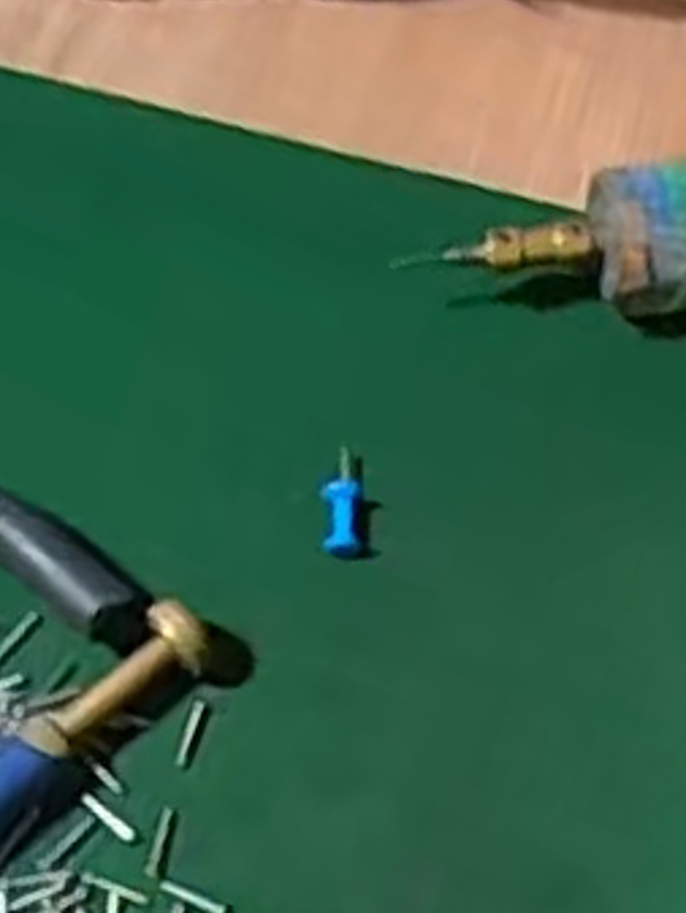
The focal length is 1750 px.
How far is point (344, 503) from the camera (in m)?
0.325
